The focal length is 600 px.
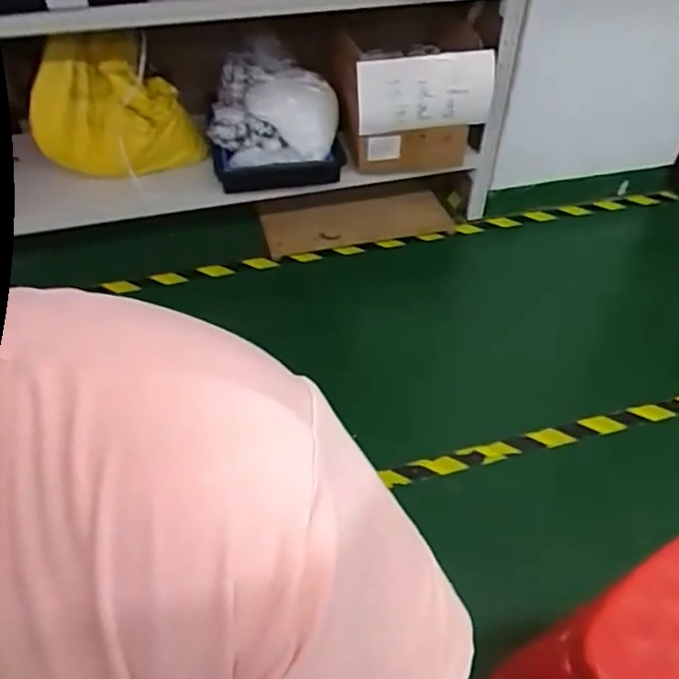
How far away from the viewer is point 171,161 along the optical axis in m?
1.657

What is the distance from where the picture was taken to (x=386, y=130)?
5.304ft

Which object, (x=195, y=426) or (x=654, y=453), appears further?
(x=654, y=453)

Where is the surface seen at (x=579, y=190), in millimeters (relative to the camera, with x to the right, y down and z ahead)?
(798, -496, 2008)

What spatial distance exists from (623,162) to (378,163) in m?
1.415

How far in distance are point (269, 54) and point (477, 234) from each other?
842mm

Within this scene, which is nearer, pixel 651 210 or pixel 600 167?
pixel 651 210

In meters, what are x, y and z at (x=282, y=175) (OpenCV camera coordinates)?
(-0.160, -0.458, 1.686)

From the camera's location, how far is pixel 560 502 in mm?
1310

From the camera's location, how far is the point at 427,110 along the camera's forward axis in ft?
5.200

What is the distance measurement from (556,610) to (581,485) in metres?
0.262

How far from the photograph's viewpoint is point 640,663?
65.8cm

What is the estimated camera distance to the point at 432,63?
151.2 centimetres

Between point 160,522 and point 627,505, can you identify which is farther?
point 627,505

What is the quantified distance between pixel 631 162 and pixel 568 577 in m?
1.934

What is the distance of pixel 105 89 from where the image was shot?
1.513 meters

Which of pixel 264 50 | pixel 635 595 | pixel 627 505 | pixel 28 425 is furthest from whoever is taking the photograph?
pixel 264 50

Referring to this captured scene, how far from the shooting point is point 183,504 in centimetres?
17.4

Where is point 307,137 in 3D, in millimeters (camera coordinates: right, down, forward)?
(-85, -544, 1623)

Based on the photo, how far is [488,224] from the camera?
1.969m

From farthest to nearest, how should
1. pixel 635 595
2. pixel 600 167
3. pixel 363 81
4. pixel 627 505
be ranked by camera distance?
pixel 600 167 → pixel 363 81 → pixel 627 505 → pixel 635 595

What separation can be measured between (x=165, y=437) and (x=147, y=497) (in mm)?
18
